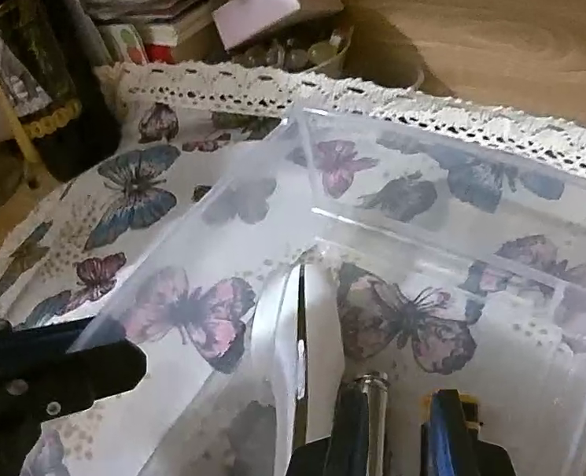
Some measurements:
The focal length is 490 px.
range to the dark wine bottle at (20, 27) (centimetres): 28.8
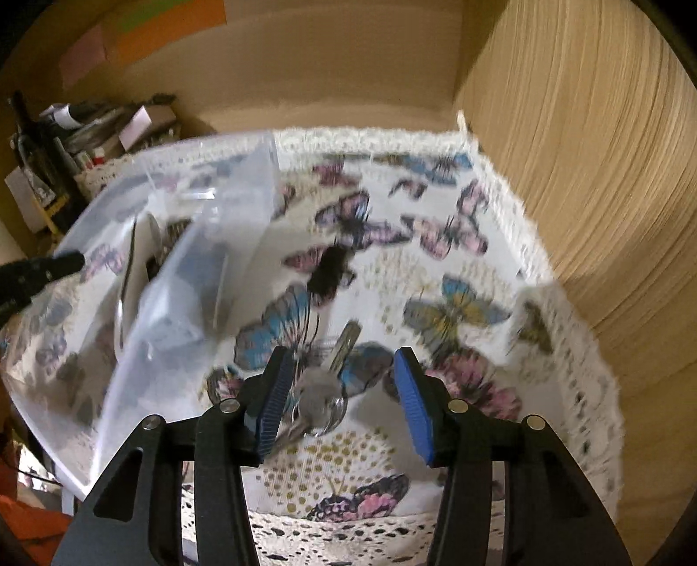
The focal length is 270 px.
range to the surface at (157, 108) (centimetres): 26.7
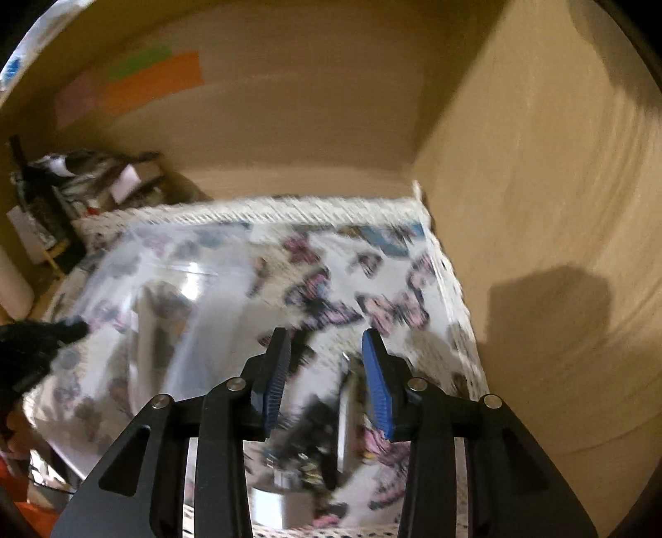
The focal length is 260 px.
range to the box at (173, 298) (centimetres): 26.1
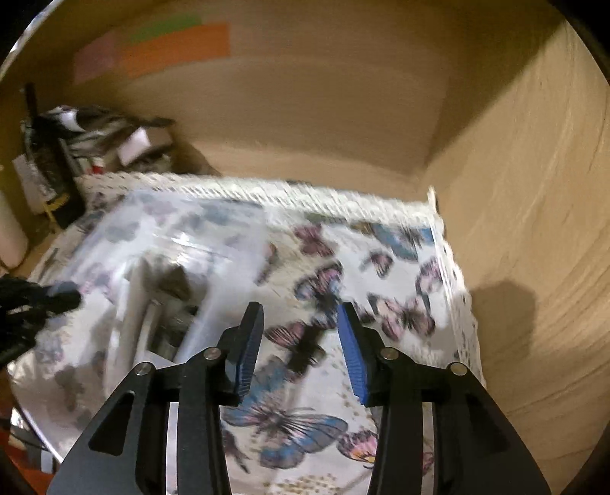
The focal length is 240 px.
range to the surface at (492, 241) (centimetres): 16.2
